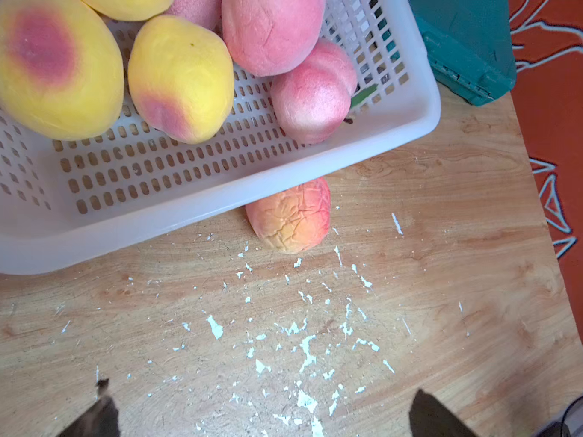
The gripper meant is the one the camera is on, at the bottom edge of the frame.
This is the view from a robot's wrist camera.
<question>What's the fingertip-to-target distance if the target is the basket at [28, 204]?
[A] 166 millimetres [B] 243 millimetres</question>
<answer>[A]</answer>
<question>Quick one: is the pink peach at [291, 216] leftward of the tool tip?
[A] Yes [B] No</question>
<answer>[B]</answer>
<question>Where do I need to move, side to side and up and down, to be pointing at the yellow peach at [51, 54]?
[A] 112 millimetres left, 106 millimetres down [B] 112 millimetres right, 106 millimetres down [C] 112 millimetres right, 106 millimetres up [D] 112 millimetres left, 106 millimetres up</question>
<answer>[D]</answer>
<question>Report the horizontal and vertical correction that brings the gripper in line with the orange-pink peach at [311, 93].
[A] 49 millimetres left, 88 millimetres down [B] 49 millimetres left, 88 millimetres up [C] 49 millimetres right, 88 millimetres up [D] 49 millimetres right, 88 millimetres down</question>
<answer>[C]</answer>
